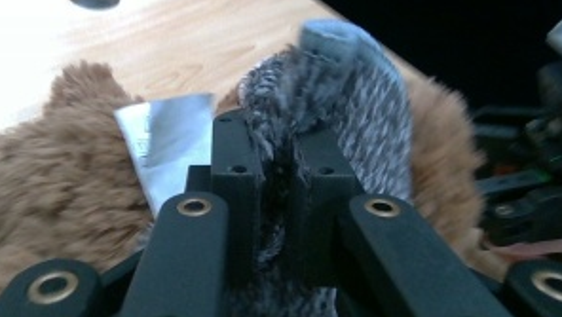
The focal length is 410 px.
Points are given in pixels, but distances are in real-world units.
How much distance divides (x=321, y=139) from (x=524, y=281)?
0.05m

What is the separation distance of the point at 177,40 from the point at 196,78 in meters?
0.06

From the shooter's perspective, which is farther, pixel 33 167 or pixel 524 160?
pixel 524 160

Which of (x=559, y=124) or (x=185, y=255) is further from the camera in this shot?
(x=559, y=124)

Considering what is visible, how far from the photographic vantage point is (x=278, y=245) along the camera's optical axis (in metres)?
0.10

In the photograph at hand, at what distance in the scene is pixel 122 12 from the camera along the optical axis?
1.253 feet

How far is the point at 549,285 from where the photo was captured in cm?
6.5

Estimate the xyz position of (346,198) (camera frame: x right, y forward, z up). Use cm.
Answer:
(1.3, 8.5, -0.8)

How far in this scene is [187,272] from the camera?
59mm

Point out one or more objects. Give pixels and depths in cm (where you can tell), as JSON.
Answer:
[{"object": "white sewn-in label", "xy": [169, 139]}, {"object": "knit", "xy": [350, 103], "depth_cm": 11.0}]

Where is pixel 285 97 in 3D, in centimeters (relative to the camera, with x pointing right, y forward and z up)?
(0.1, 10.3, 1.5)

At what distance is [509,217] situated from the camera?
19.9 cm

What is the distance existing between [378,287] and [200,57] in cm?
34.1

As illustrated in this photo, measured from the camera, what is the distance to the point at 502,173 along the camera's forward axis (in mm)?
250

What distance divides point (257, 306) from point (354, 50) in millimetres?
69

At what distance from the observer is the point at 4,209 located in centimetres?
14.7

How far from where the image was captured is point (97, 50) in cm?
33.6

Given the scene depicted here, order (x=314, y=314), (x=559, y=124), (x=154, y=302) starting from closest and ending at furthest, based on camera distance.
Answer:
1. (x=154, y=302)
2. (x=314, y=314)
3. (x=559, y=124)
